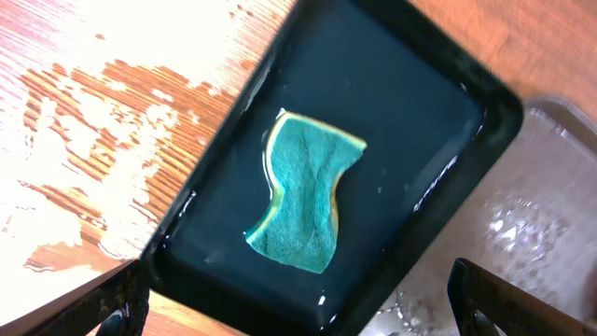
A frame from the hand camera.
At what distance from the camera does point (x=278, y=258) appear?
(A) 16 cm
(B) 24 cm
B
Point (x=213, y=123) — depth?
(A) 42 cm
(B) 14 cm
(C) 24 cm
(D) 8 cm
C
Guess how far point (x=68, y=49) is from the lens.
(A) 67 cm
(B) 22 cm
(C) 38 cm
B
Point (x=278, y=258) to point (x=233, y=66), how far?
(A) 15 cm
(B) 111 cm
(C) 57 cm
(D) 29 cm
A
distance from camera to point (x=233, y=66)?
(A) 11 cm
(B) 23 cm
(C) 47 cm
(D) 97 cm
B
